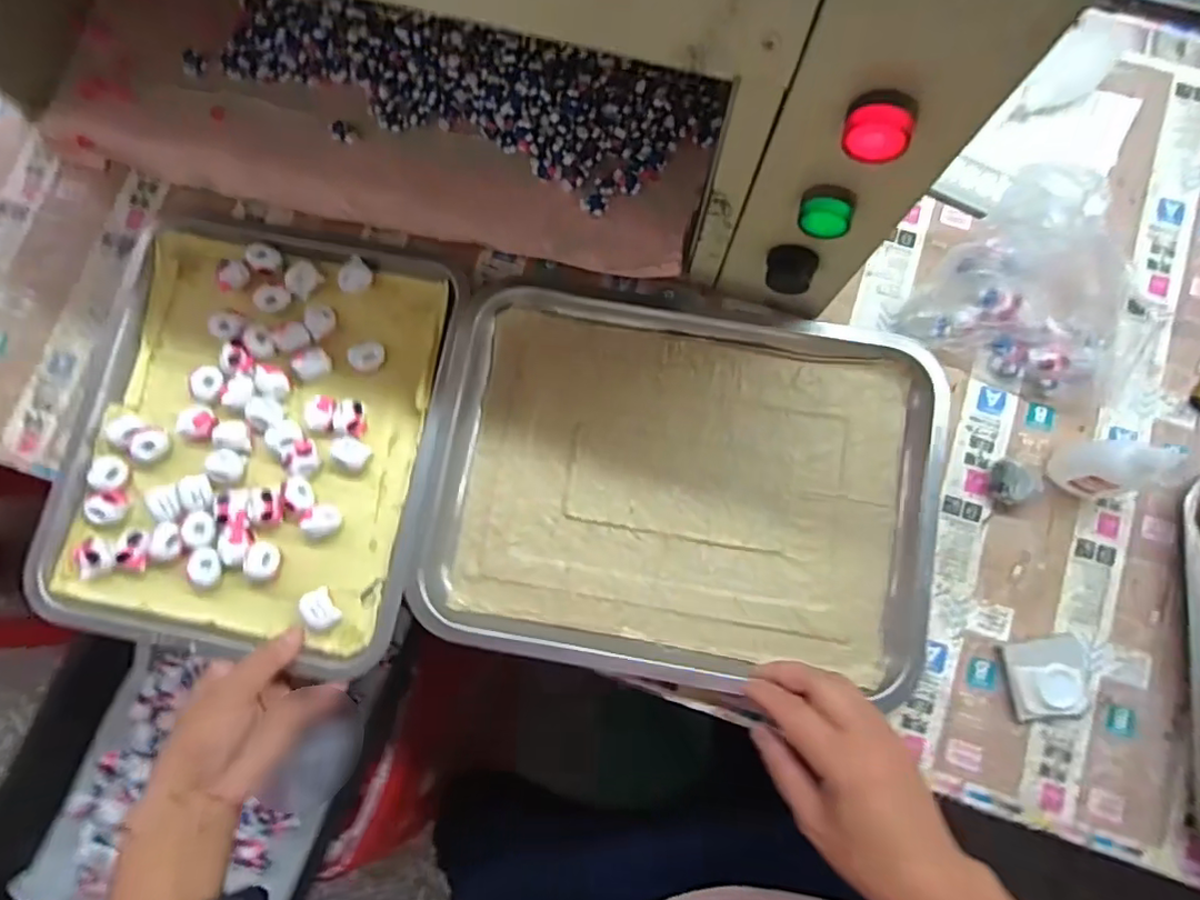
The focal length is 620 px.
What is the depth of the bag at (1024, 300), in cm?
42.3
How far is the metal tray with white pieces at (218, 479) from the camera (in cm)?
45.2
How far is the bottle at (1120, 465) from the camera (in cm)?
41.2
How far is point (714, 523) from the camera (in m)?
0.42
